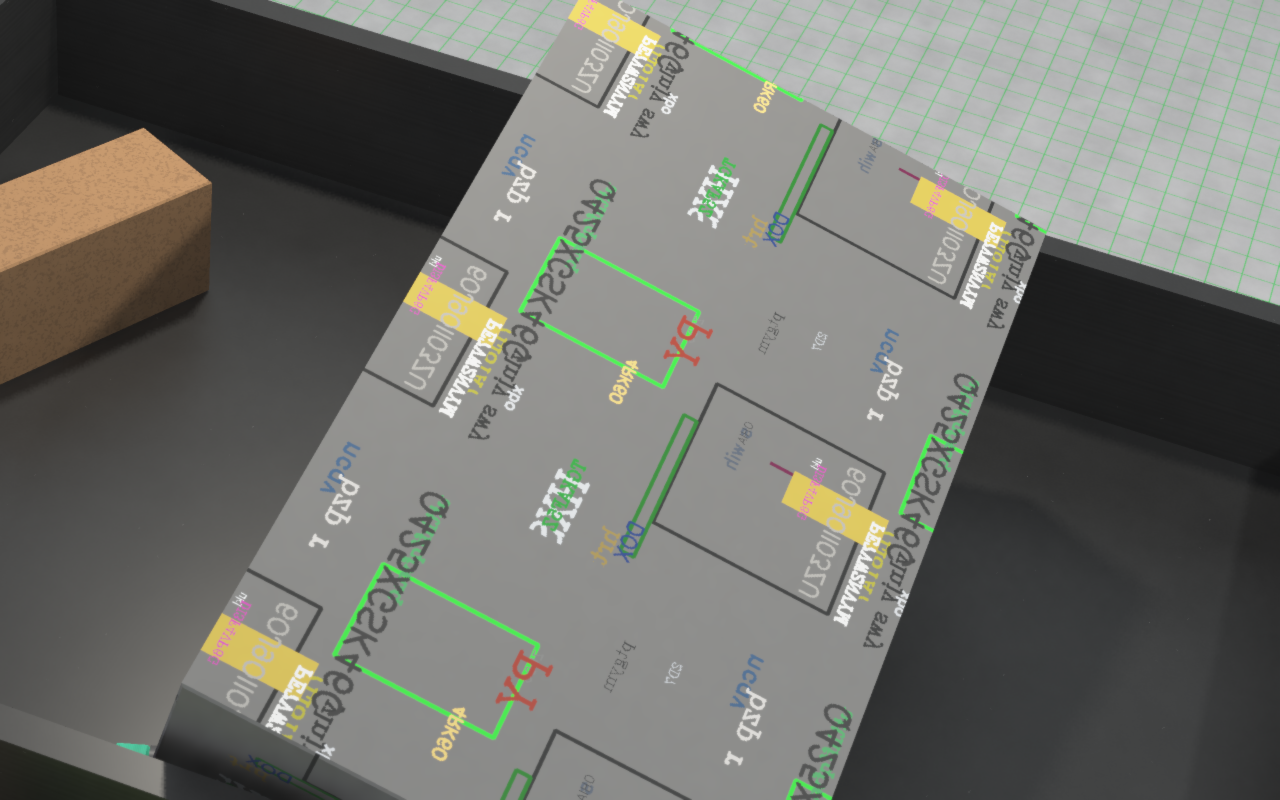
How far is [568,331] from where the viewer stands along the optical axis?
0.816 meters

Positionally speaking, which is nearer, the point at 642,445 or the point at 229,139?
the point at 642,445

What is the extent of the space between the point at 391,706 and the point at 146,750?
0.120m

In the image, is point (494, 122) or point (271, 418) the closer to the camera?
point (271, 418)

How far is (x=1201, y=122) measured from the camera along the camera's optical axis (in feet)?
7.770

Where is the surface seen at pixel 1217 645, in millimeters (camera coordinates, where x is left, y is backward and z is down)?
(-216, -930, 92)

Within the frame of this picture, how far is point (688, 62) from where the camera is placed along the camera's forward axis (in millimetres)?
891

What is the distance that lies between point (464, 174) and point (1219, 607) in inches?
14.06

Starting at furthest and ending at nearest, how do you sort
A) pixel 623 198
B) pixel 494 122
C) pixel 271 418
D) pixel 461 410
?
1. pixel 494 122
2. pixel 271 418
3. pixel 623 198
4. pixel 461 410

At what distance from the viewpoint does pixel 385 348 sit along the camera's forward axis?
0.791 metres

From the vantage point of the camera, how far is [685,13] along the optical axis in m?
2.390

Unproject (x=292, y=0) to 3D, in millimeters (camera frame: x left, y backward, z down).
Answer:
(324, -2314, -372)

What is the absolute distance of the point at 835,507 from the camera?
32.05 inches

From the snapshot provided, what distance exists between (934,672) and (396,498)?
236mm

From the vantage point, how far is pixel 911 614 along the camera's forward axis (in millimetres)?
920

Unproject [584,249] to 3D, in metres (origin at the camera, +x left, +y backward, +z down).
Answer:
(0.019, -0.835, -0.051)

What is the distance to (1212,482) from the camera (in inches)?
39.37

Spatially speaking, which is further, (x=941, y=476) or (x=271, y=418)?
(x=271, y=418)

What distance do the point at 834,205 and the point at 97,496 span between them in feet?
0.947

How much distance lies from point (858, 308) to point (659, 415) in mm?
92

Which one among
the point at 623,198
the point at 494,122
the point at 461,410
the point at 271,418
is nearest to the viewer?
the point at 461,410

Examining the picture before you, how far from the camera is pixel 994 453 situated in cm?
99.5

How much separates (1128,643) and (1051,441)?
0.364ft
